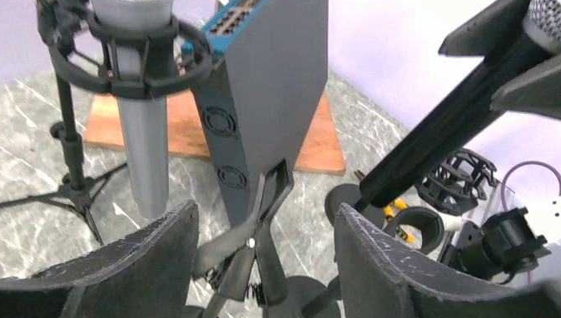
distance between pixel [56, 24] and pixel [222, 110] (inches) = 5.9
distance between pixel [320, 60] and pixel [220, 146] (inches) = 15.0
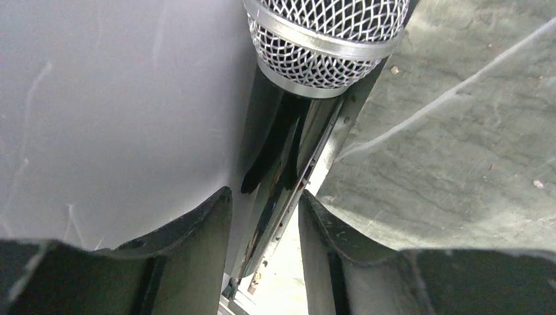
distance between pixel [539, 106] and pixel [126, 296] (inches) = 4.5
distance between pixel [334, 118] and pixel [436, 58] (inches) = 1.7
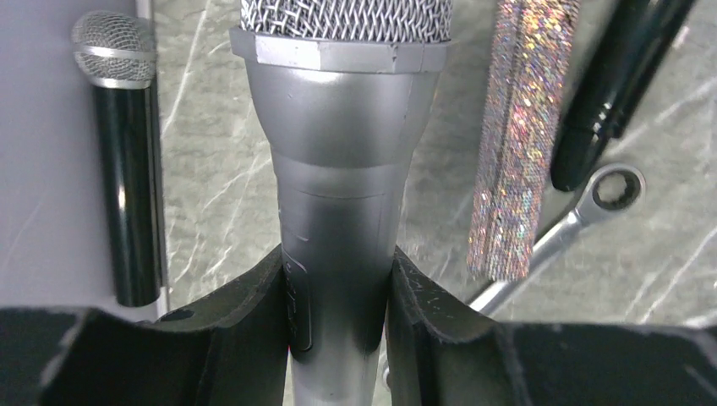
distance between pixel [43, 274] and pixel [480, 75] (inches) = 12.6
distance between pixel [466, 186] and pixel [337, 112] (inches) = 7.2
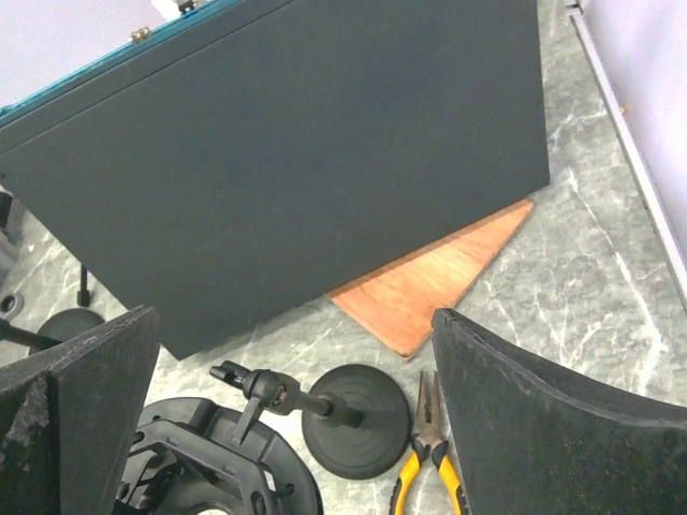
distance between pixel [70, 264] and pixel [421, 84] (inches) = 20.4
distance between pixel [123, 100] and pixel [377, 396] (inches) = 13.6
